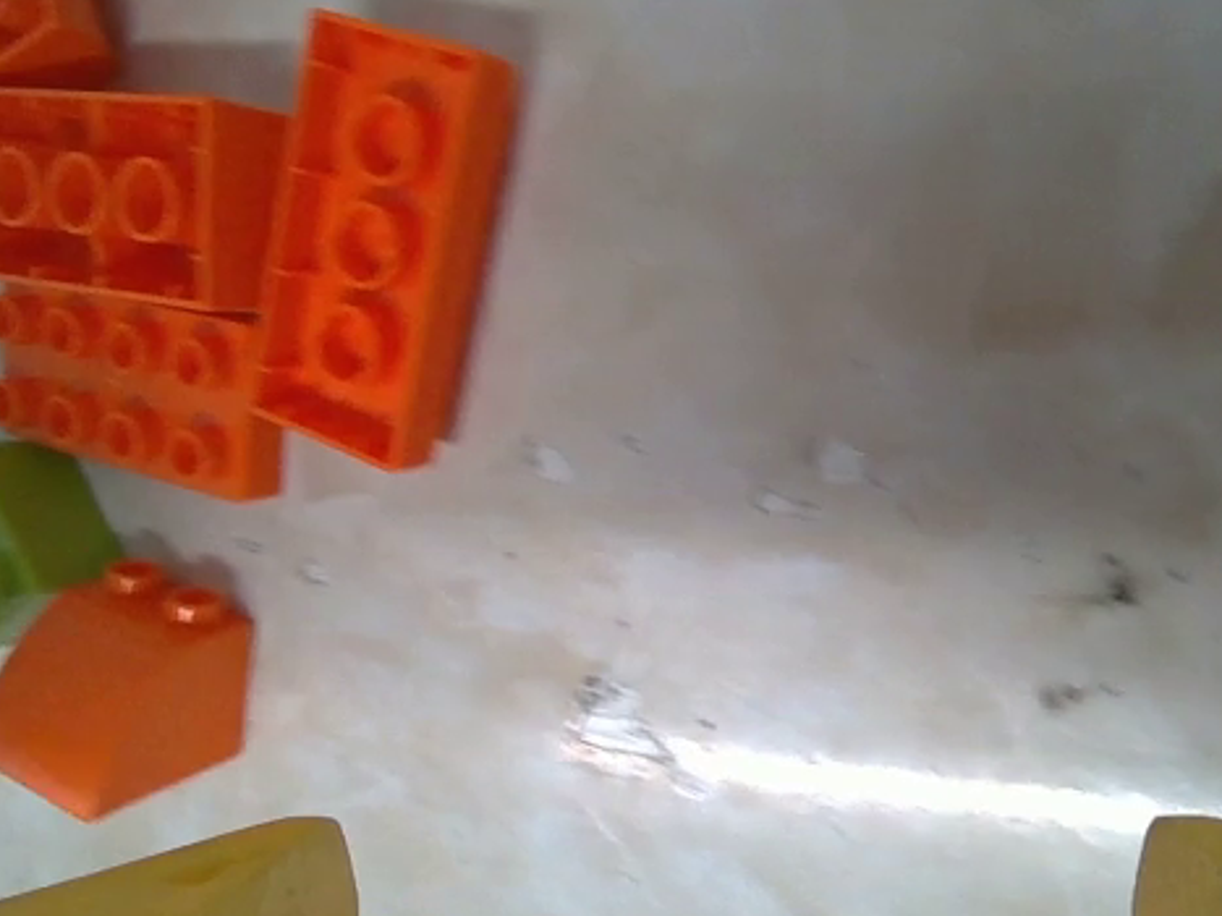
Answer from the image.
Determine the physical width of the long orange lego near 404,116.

3.3 cm.

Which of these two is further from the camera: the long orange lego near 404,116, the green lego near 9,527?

The green lego.

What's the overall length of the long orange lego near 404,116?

6.3 cm.

